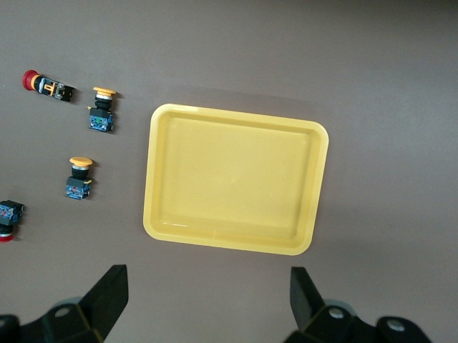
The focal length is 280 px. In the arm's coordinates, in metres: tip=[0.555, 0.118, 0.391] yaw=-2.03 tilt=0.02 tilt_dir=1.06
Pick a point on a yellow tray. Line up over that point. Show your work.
Yellow tray: pixel (234, 178)
Going straight down, the gripper lands at: (227, 179)
Error right in the picture ≈ 0.014 m
Error up in the picture ≈ 0.003 m
Picture right, in the arm's axes = (cos(yaw), sin(yaw)) = (cos(-2.03), sin(-2.03)) = (-0.443, -0.896)
Picture up, in the arm's axes = (-sin(yaw), cos(yaw)) = (0.896, -0.443)
Move = error right * picture right + error up * picture up = 0.014 * (-0.443, -0.896) + 0.003 * (0.896, -0.443) = (-0.004, -0.014) m
Goal = tip + move = (0.555, 0.118) + (-0.004, -0.014) = (0.551, 0.104) m
Length of the move = sqrt((-0.004)^2 + (-0.014)^2) = 0.015 m
Lined up already (within 0.02 m)? 0.015 < 0.02, so yes
